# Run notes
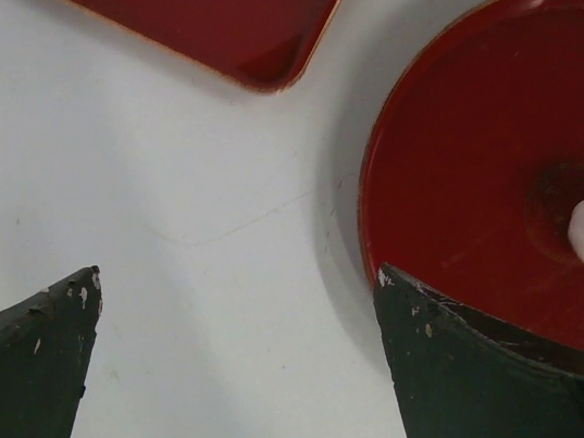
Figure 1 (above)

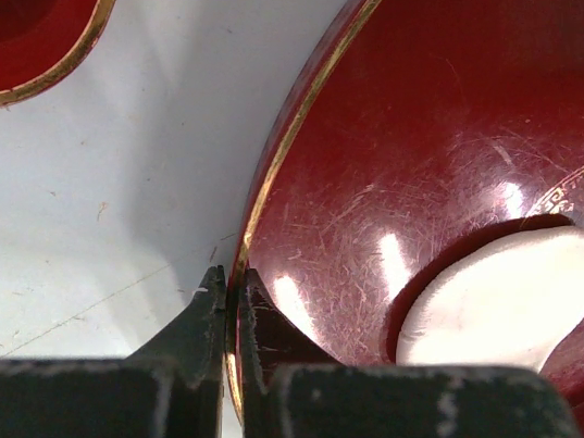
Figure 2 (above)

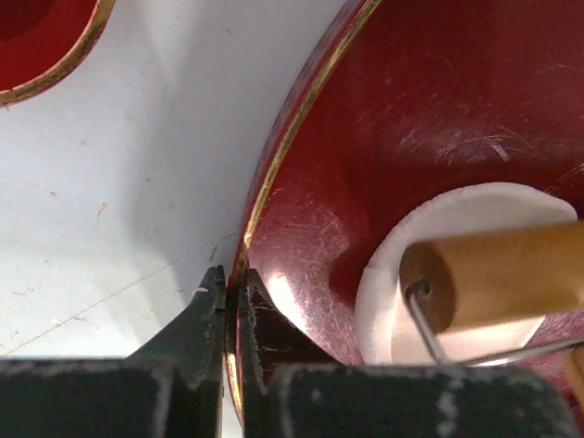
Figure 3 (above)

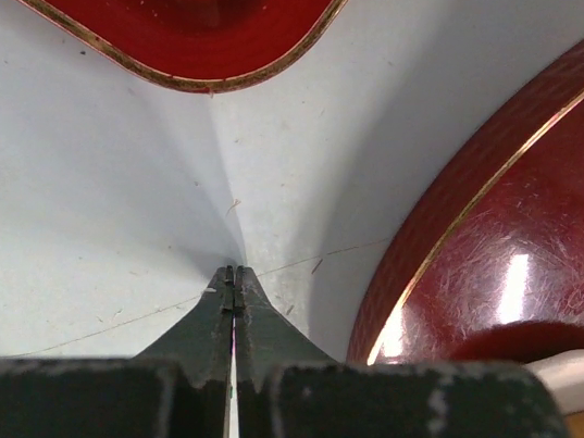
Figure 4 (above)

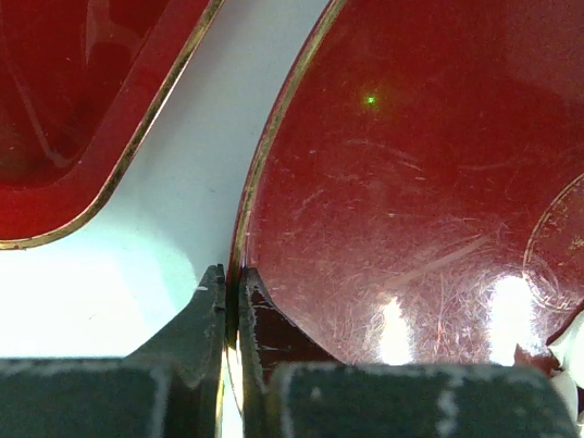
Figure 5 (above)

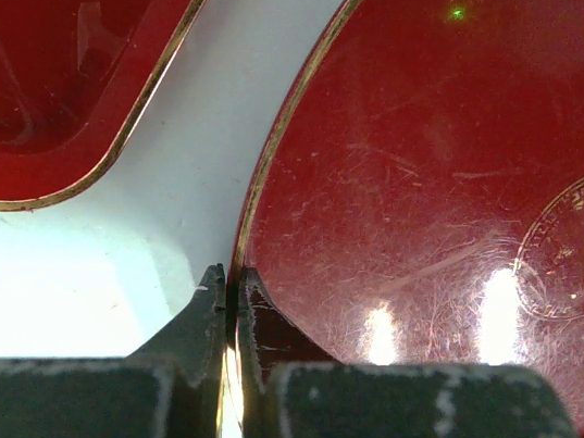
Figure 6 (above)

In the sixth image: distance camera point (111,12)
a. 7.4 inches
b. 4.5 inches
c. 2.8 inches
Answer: b.
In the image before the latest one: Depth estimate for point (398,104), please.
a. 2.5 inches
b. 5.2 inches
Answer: b.
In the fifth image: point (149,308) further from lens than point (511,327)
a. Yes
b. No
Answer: b.
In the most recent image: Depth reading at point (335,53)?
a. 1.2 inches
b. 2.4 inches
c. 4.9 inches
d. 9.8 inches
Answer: c.
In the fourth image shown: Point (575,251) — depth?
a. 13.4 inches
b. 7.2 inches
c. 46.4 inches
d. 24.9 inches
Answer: b.
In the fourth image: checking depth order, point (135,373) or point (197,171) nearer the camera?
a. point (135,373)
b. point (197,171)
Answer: a.
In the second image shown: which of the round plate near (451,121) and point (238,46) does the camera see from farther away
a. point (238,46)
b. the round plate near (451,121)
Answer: b.
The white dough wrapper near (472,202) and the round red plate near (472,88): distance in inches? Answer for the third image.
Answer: 1.5 inches
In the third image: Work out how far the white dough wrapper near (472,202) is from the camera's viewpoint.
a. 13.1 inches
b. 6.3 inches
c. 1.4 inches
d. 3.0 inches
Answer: b.
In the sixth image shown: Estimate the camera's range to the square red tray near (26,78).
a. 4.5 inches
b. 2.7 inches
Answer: a.
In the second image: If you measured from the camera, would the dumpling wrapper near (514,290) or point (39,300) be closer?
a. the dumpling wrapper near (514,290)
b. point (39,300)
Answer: b.
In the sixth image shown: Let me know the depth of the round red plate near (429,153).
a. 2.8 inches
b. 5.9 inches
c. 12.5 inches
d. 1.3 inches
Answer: b.
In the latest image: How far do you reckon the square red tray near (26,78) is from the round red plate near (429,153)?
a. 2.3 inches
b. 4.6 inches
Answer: b.
